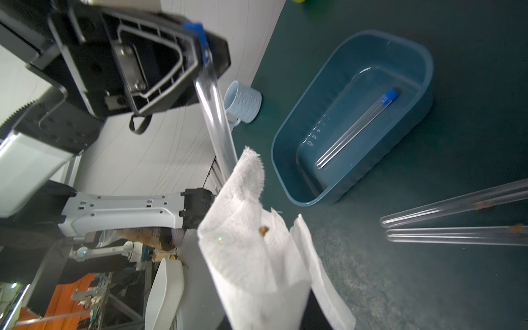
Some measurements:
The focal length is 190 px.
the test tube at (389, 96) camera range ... 27 centimetres.
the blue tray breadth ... 16 centimetres.
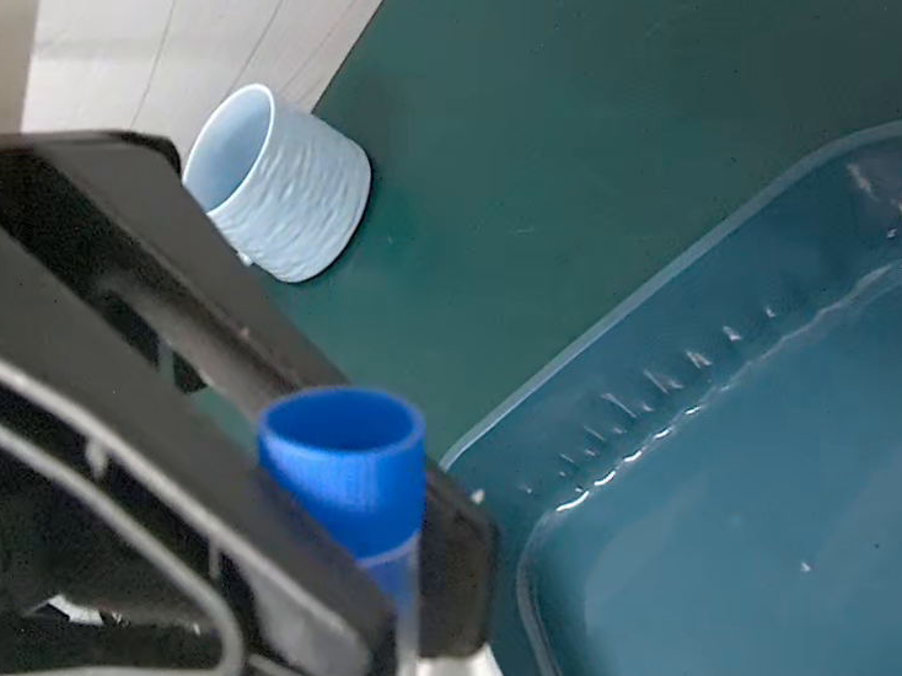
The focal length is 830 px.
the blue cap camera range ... 8 centimetres.
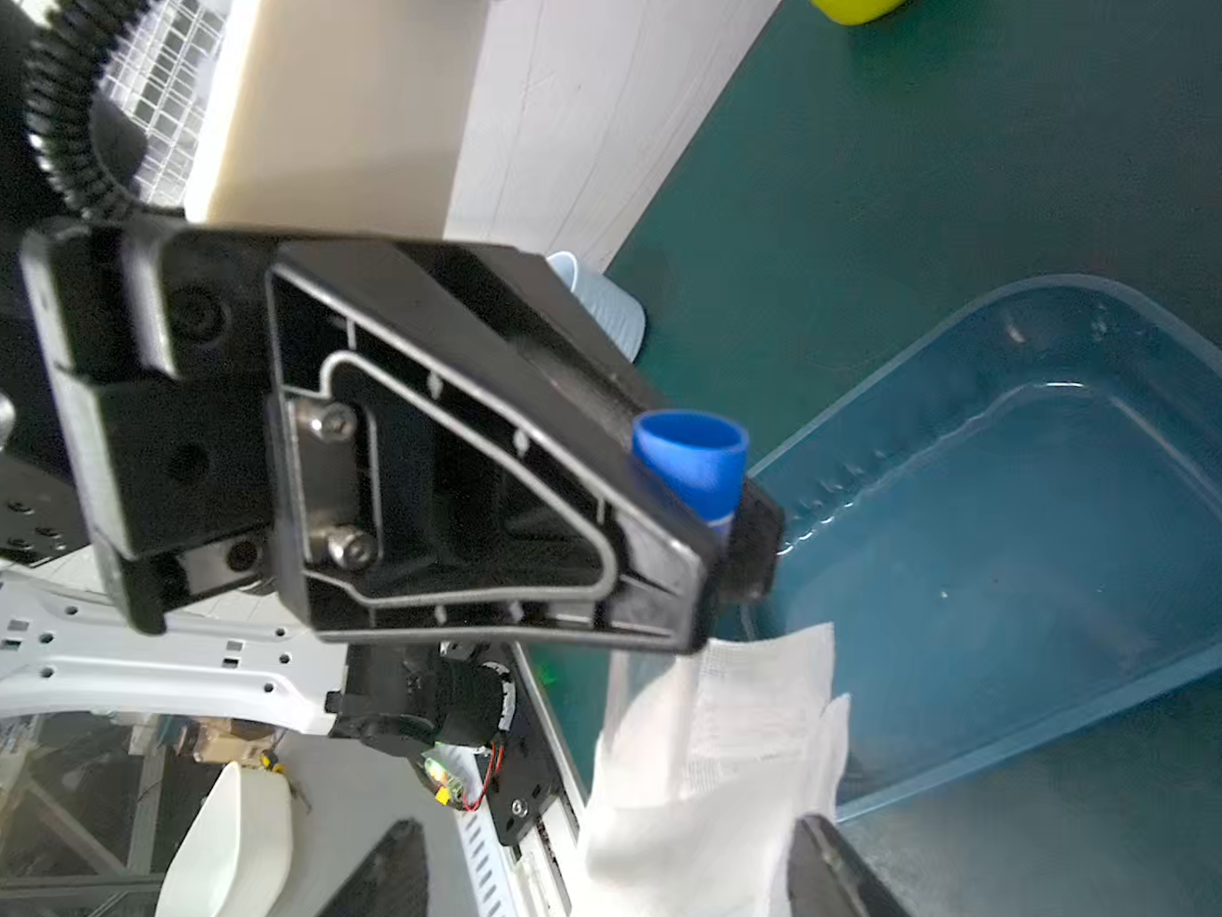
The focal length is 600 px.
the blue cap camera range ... 9 centimetres.
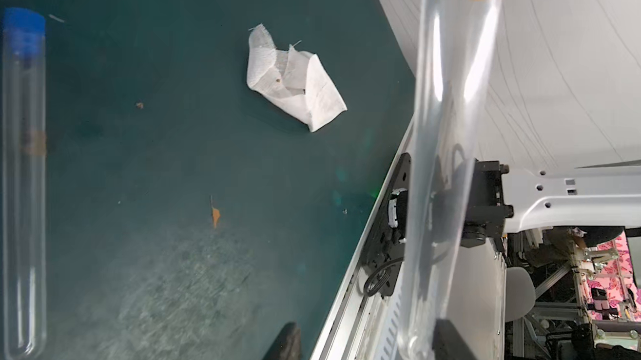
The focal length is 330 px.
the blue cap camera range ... 16 centimetres.
